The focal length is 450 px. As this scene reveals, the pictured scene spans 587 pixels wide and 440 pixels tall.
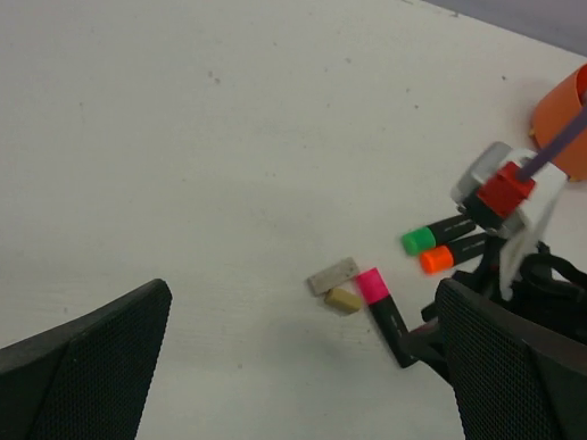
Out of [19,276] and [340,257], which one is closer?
[19,276]

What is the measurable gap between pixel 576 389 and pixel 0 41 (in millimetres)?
550

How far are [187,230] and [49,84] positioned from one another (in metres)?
0.199

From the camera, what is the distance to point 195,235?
0.434 metres

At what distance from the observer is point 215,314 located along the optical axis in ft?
1.346

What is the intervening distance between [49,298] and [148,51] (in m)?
0.281

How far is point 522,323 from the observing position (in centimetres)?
10.0

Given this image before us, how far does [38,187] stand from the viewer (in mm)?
411

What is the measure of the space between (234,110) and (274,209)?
4.87 inches

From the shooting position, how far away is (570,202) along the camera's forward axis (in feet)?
1.986

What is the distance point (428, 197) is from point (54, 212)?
399 millimetres

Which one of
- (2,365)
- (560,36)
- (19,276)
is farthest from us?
(560,36)

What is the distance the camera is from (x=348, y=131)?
53.7 centimetres

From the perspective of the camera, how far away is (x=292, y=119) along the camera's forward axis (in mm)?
520

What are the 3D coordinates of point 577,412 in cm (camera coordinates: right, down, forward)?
(4.4, 3.0, 6.4)

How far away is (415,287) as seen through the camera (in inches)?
18.93

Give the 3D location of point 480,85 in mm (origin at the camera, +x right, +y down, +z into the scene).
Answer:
(276, -198, 643)

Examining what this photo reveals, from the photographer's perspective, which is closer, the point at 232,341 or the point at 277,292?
the point at 232,341

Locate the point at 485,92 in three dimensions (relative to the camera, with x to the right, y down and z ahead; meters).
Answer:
(0.282, -0.187, 0.640)

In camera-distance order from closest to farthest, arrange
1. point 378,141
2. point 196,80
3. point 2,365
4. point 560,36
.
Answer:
point 2,365 < point 196,80 < point 378,141 < point 560,36

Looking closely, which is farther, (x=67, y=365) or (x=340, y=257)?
(x=340, y=257)

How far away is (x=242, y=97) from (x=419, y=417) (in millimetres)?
392

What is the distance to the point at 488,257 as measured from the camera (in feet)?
0.831
